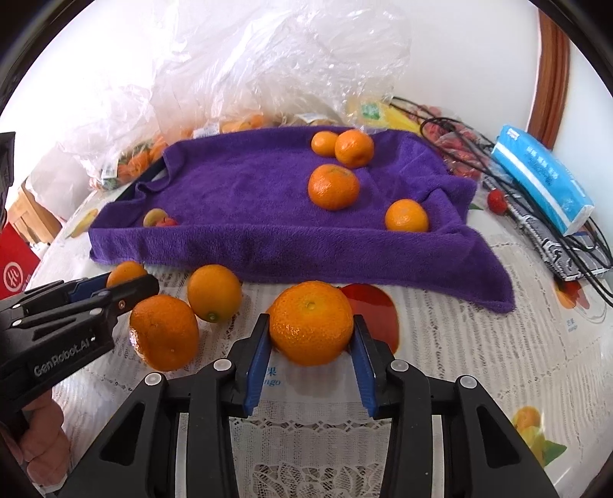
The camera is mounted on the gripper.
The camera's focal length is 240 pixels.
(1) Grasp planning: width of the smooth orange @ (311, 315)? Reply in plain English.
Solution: The width of the smooth orange @ (311, 315) is 38 mm.
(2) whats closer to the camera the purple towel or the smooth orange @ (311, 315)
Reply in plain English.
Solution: Looking at the purple towel and the smooth orange @ (311, 315), the camera sits closer to the smooth orange.
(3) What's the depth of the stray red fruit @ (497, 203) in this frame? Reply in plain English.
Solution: Relative to the camera, the stray red fruit @ (497, 203) sits at a depth of 191 mm.
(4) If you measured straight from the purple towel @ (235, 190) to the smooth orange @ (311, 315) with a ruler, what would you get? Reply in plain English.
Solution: A straight line from the purple towel @ (235, 190) to the smooth orange @ (311, 315) would be 180 mm long.
